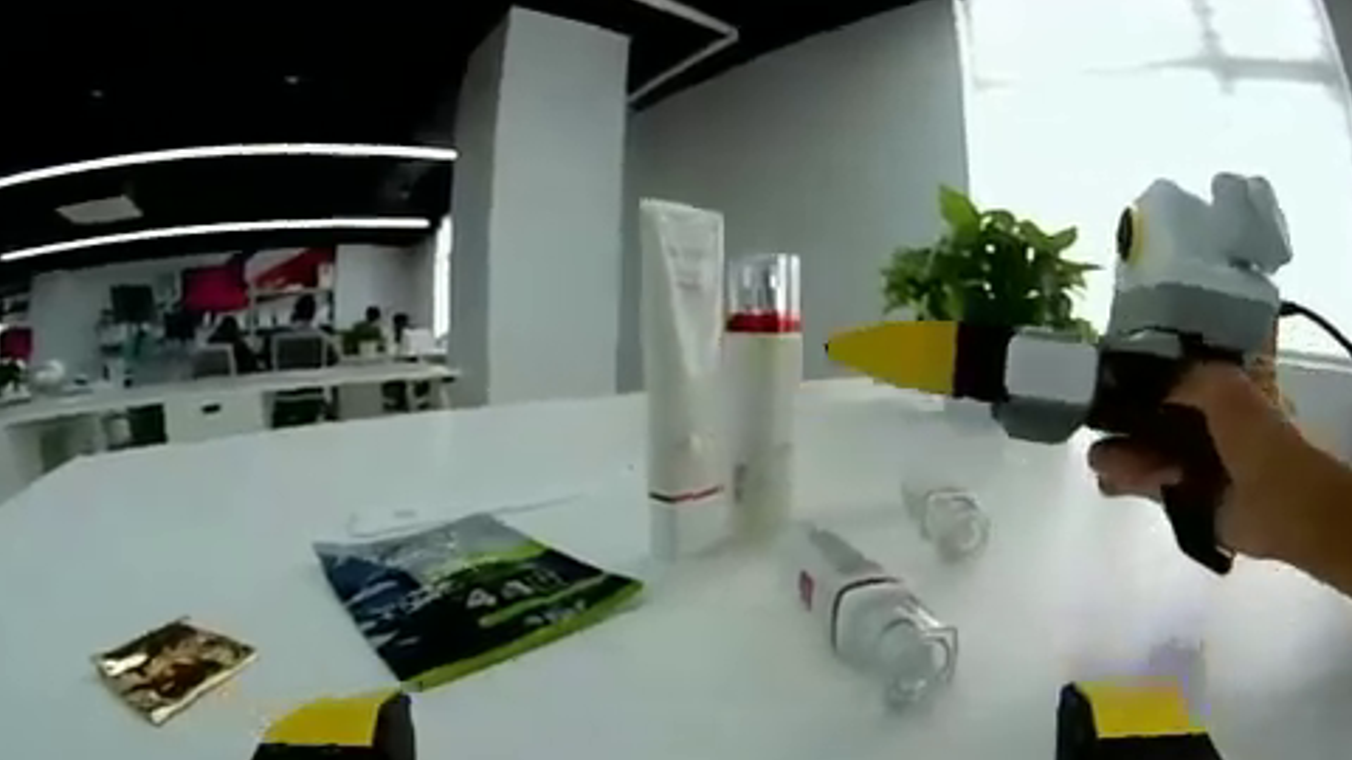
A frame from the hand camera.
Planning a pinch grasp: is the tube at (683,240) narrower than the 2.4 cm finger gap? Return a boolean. false
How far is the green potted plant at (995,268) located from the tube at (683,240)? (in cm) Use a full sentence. The tube at (683,240) lies at a distance from the green potted plant at (995,268) of about 71.5 cm.
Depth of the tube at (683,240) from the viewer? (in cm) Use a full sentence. From the viewpoint of this photo, the tube at (683,240) is 29.6 cm away.
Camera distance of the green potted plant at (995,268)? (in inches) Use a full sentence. Measured from the camera, the green potted plant at (995,268) is 32.9 in away.
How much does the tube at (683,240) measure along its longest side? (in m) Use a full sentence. Based on the photo, the length of the tube at (683,240) is estimated at 0.183 m.
